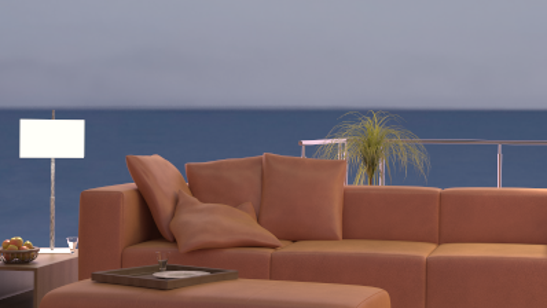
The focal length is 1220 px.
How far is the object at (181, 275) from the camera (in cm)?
504.5
